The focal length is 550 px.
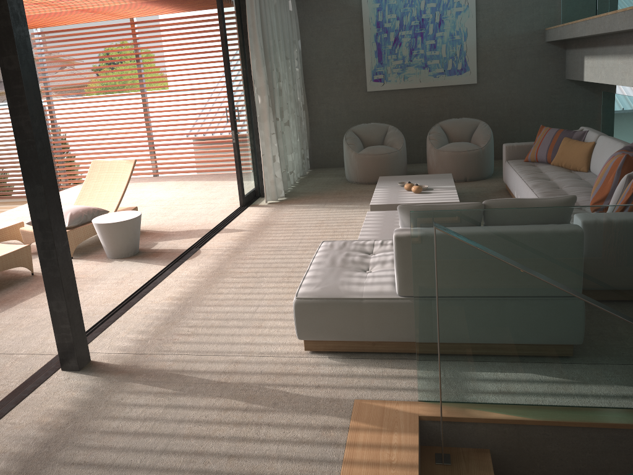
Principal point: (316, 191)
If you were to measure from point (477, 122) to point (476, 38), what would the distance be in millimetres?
1488

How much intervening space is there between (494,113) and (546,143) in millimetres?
2601

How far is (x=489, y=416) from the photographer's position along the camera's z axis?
2.56m

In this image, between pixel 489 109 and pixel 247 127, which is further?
pixel 489 109

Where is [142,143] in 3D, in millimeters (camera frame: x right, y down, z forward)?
(-5062, -1390, 15889)

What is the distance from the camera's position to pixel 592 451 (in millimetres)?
2499

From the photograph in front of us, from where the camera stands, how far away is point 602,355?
2499mm

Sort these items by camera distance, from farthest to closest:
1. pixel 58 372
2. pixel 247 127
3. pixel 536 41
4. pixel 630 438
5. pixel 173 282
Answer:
pixel 536 41 > pixel 247 127 > pixel 173 282 > pixel 58 372 > pixel 630 438

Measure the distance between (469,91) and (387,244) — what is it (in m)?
5.49

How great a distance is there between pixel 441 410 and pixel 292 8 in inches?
290

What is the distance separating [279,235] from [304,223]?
47 centimetres

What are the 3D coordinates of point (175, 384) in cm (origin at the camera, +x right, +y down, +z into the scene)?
(-79, 108, 306)

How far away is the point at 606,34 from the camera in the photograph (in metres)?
6.46

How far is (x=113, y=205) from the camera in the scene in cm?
611

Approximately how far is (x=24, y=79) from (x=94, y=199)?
358 centimetres

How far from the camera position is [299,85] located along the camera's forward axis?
878 cm

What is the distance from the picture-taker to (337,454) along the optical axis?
2.40 metres

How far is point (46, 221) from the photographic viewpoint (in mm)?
3087

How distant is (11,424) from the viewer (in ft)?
9.22

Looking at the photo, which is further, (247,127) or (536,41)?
(536,41)

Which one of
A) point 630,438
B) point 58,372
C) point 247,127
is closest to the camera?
point 630,438

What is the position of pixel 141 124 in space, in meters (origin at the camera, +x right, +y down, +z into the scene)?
(-5.44, -2.08, 16.97)

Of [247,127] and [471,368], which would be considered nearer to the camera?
[471,368]
